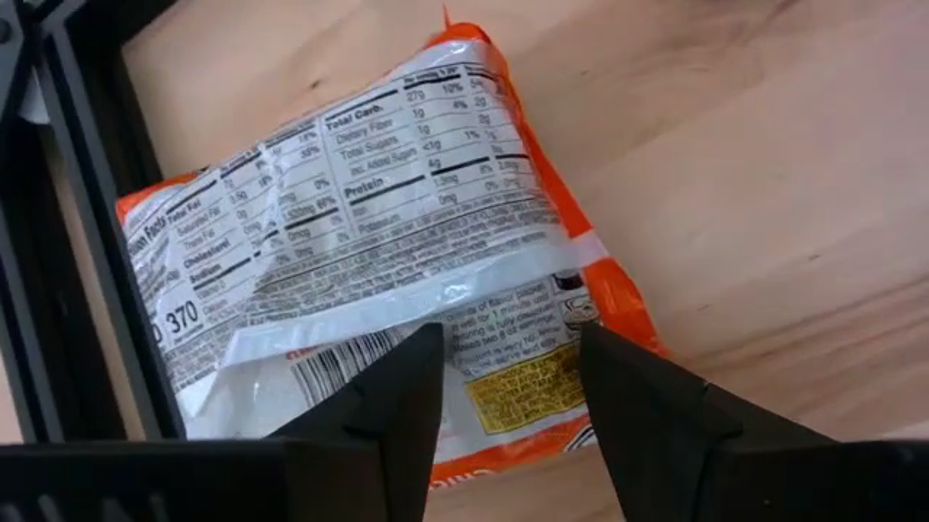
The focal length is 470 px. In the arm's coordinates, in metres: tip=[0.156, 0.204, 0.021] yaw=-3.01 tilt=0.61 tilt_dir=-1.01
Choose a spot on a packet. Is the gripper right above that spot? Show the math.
Packet: pixel (392, 219)
Going straight down, the gripper lands at: (512, 346)
Gap right in the image ≈ -0.023 m
Gap up in the image ≈ 0.028 m
Image right, in the arm's axes = (cos(yaw), sin(yaw)) = (cos(-3.01), sin(-3.01)) = (-0.991, -0.131)
Image up, in the arm's axes = (-sin(yaw), cos(yaw)) = (0.131, -0.991)
Move = gap right × image right + gap up × image up = -0.023 × (-0.991, -0.131) + 0.028 × (0.131, -0.991) = (0.026, -0.025) m
Target = tip + move = (0.156, 0.204) + (0.026, -0.025) = (0.182, 0.179) m
Distance to move = √(0.026² + (-0.025)²) = 0.036 m
Lined up (within 0.02 m)? 0.036 ≥ 0.02, so no
